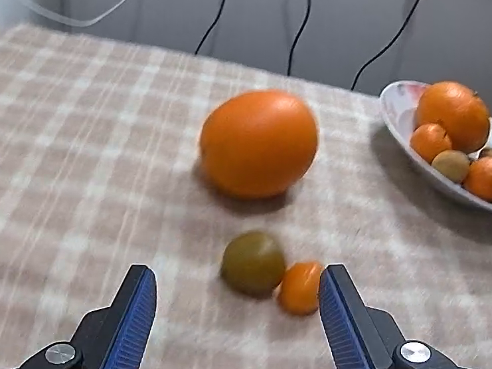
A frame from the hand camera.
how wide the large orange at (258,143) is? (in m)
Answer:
It measures about 0.070 m.
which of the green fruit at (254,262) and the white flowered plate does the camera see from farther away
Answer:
It would be the white flowered plate.
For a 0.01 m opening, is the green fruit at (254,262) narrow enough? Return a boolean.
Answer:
false
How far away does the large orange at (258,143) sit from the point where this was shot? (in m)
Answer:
The large orange at (258,143) sits about 0.223 m away.
